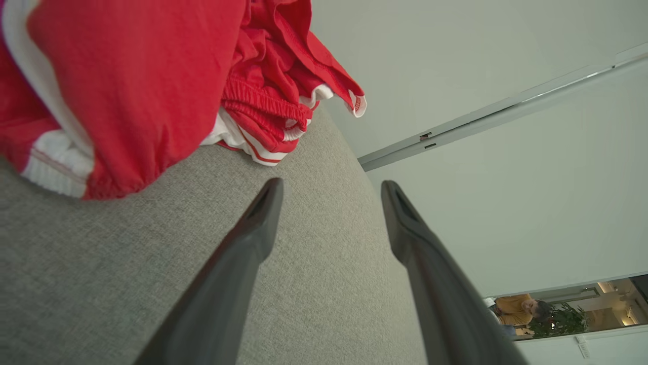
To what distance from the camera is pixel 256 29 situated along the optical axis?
173 millimetres

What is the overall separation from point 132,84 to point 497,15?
637mm

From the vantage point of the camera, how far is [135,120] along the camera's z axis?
0.084m

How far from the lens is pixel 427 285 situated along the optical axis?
68mm

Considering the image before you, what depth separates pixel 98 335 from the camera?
0.093m

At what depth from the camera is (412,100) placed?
2.081 ft

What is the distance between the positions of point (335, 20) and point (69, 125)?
57.1 centimetres

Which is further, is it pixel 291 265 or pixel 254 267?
pixel 291 265

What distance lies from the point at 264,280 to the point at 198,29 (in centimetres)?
15.4

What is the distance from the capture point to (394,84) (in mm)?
618

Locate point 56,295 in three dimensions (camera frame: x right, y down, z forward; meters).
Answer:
(-0.101, 0.046, 0.086)

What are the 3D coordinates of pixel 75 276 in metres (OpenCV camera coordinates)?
(-0.099, 0.041, 0.093)

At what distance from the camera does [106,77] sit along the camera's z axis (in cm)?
7.5

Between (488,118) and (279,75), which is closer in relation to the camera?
(279,75)

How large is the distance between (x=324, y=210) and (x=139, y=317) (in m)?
0.186

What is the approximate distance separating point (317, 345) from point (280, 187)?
0.157 meters

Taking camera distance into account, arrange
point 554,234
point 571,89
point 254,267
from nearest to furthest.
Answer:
1. point 254,267
2. point 571,89
3. point 554,234

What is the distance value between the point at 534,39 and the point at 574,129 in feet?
0.828

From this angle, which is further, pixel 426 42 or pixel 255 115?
pixel 426 42

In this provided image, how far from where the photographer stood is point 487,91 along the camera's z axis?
1.879 ft

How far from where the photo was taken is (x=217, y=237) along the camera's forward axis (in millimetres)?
153

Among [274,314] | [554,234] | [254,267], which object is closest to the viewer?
[254,267]

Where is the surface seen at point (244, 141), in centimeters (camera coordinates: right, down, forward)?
(-5.8, -2.3, 18.0)
